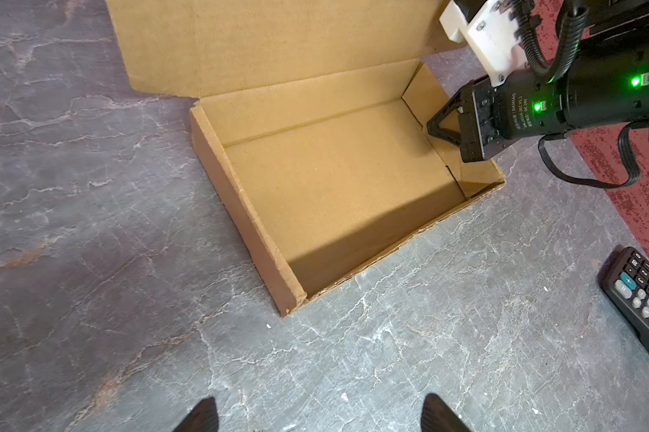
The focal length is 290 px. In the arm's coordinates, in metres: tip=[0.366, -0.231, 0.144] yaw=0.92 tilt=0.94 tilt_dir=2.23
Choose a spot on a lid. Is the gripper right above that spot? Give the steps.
Lid: at (201, 43)
Where the gripper would land: (258, 398)
Offset right in the image ≈ -0.067 m
Offset up in the image ≈ 0.192 m
Image right, in the arm's axes = (cos(yaw), sin(yaw)) = (cos(0.92), sin(0.92)) = (0.606, 0.796)
Image up, in the arm's axes = (-sin(yaw), cos(yaw)) = (-0.796, 0.606)
Move = offset right × image right + offset up × image up = -0.067 × (0.606, 0.796) + 0.192 × (-0.796, 0.606) = (-0.193, 0.063) m
New position = tip + move = (0.366, -0.231) + (-0.193, 0.063) = (0.173, -0.168) m
Length of the move = √((-0.193)² + 0.063²) = 0.203 m
Lined up (within 0.02 m)? 0.203 ≥ 0.02, so no
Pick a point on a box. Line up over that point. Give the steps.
Box: at (329, 171)
Where the gripper would land: (258, 398)
Offset right in the image ≈ 0.056 m
Offset up in the image ≈ 0.199 m
Image right, in the arm's axes = (cos(yaw), sin(yaw)) = (cos(0.92), sin(0.92)) = (0.606, 0.796)
Image up, in the arm's axes = (-sin(yaw), cos(yaw)) = (-0.796, 0.606)
Move = offset right × image right + offset up × image up = 0.056 × (0.606, 0.796) + 0.199 × (-0.796, 0.606) = (-0.124, 0.165) m
New position = tip + move = (0.366, -0.231) + (-0.124, 0.165) = (0.242, -0.066) m
Length of the move = √((-0.124)² + 0.165²) = 0.206 m
Lined up before moving (within 0.02 m)? 0.206 ≥ 0.02, so no
